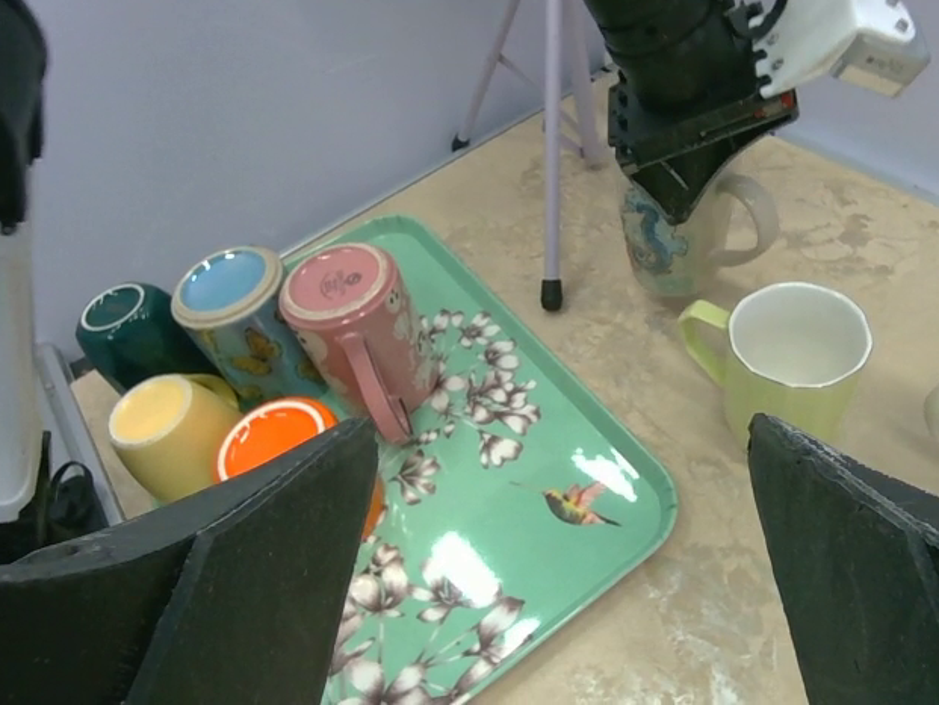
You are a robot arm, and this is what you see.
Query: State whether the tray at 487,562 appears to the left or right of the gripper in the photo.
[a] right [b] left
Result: b
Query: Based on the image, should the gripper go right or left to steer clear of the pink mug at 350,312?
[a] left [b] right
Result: b
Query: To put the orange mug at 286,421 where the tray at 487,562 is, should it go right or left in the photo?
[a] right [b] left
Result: a
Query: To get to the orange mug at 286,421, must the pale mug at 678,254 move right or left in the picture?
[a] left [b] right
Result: a
